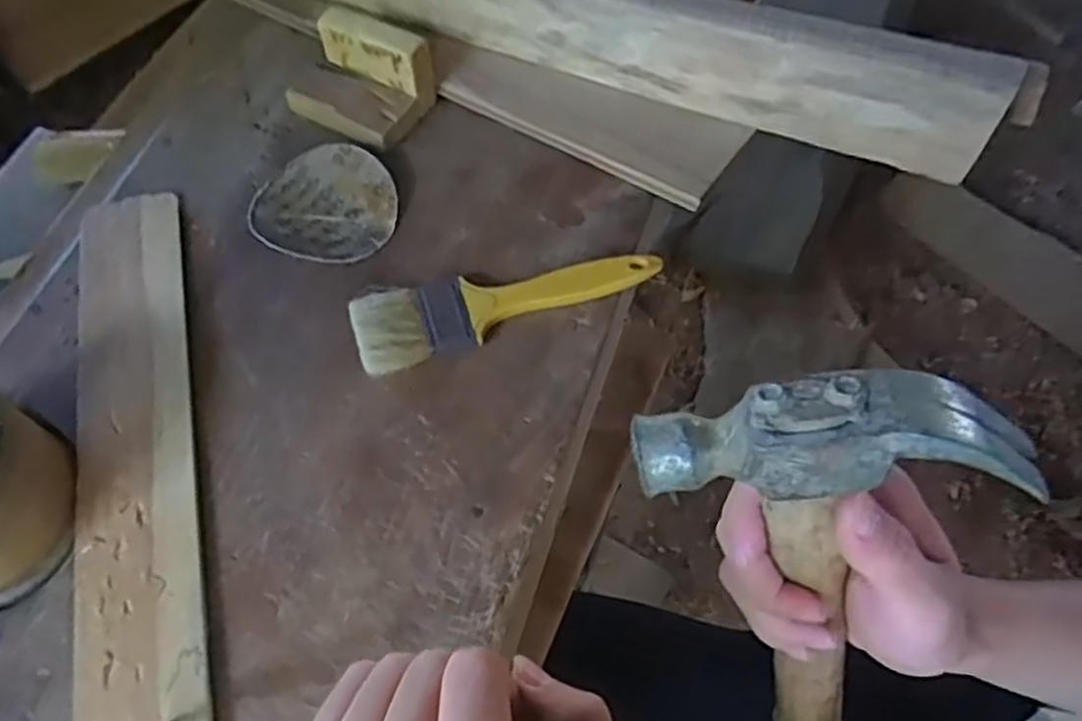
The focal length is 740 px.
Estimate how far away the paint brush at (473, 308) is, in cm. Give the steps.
Edge pixels: (354, 341), (664, 263)
Physical size across the view ≈ 18.3 cm
Size in the image = sqrt((664 - 354)^2 + (341 - 263)^2) = 320 px
Depth = focal length * physical size / size in the image = 740 * 18.3 / 320 = 42.3 cm
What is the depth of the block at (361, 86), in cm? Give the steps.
Edge pixels: (316, 27), (435, 80)
Physical size across the view ≈ 8.4 cm
Size in the image = sqrt((435 - 316)^2 + (80 - 27)^2) = 130 px
Depth = focal length * physical size / size in the image = 740 * 8.4 / 130 = 47.8 cm
